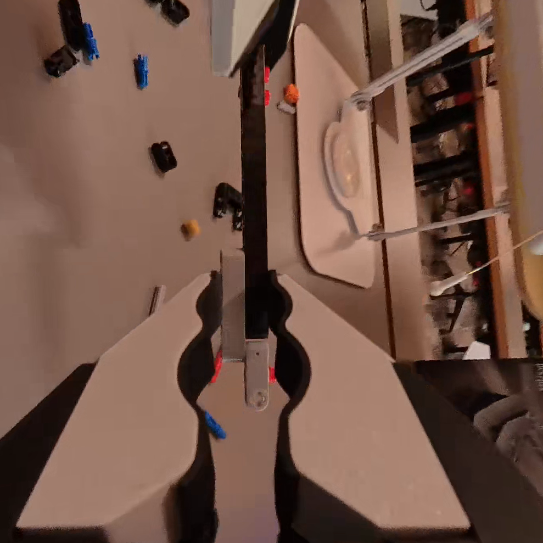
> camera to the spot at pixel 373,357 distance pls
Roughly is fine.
4 inches, roughly.
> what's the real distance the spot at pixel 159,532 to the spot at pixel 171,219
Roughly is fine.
Roughly 8 inches.
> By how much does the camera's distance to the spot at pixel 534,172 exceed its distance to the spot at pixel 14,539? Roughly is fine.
The spot at pixel 534,172 is farther by 11 inches.
